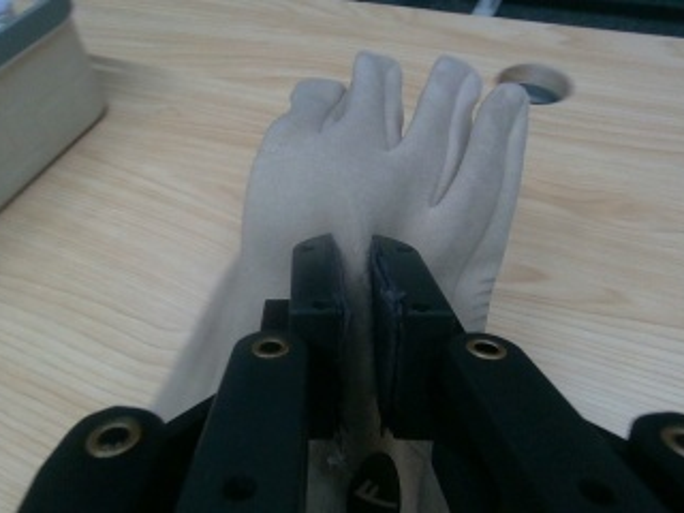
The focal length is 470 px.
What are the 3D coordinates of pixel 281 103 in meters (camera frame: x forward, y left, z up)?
(0.335, 0.045, 0.111)

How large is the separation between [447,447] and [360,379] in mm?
23

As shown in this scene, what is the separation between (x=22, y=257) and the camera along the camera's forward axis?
257mm

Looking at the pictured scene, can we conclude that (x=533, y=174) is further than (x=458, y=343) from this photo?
Yes

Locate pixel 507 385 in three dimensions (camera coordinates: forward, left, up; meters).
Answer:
(0.064, -0.022, -0.017)

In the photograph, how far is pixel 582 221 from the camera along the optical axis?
0.263 metres

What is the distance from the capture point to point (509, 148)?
16.2 cm

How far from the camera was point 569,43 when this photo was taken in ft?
1.202

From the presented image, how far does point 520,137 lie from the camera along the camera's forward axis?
0.541 ft

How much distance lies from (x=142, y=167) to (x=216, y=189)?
0.059 metres

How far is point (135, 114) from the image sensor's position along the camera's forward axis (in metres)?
0.334

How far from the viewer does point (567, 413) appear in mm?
59

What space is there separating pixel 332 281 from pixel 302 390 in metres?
0.028

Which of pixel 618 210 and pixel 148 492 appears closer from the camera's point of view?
pixel 148 492

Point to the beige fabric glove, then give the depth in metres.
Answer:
(355, 161), 0.139 metres

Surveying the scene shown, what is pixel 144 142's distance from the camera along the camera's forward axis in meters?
0.315

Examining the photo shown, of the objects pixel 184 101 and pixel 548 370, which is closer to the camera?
pixel 548 370

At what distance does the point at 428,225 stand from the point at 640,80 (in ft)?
0.962
